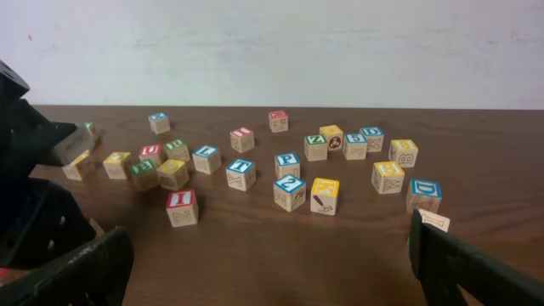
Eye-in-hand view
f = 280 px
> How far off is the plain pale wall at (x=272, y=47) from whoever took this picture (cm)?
56.6
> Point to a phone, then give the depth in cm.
phone not found
